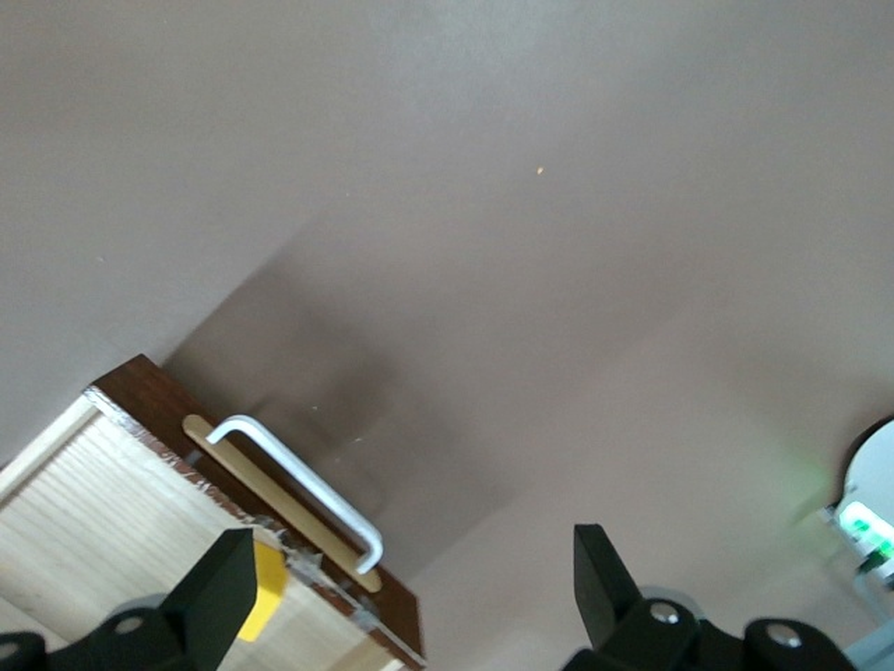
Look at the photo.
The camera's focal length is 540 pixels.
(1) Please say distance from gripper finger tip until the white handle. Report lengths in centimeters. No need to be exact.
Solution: 27 cm
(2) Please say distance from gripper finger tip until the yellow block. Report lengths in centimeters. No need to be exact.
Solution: 33 cm
